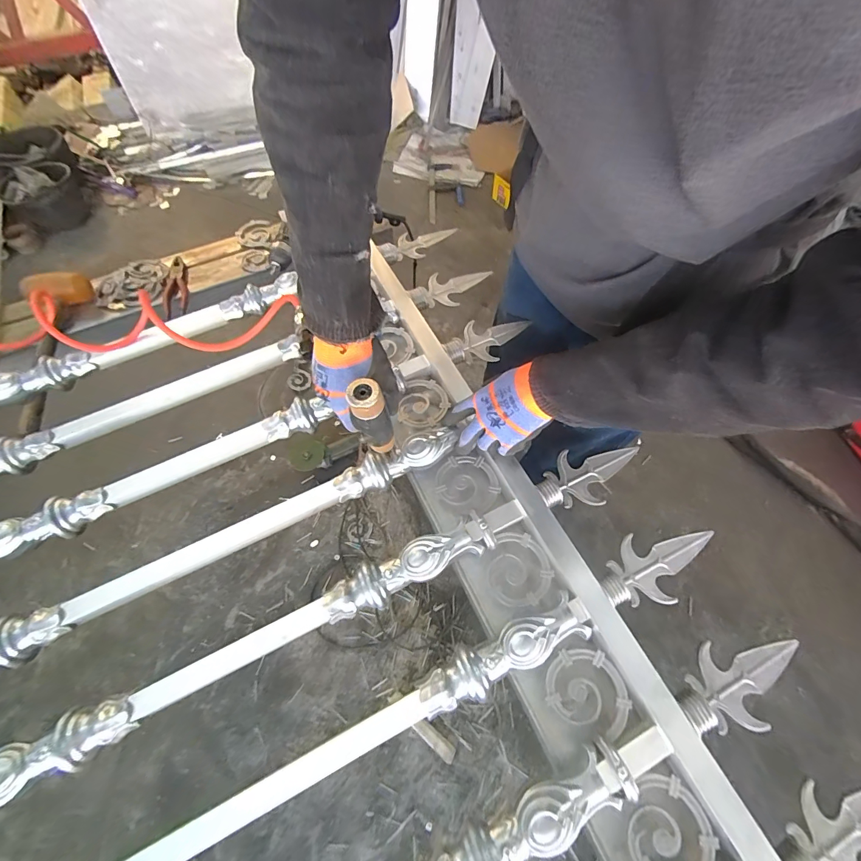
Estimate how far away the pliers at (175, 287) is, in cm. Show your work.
Edges: (172, 261), (171, 318)
Physical span parallel to the image plane ~ 12.1 cm
Apparent span = sqrt((172 - 171)**2 + (318 - 261)**2) = 57 px
Focal length ~ 400 px
Distance = focal length * physical span / apparent span = 400 * 12.1 / 57 = 84.9 cm
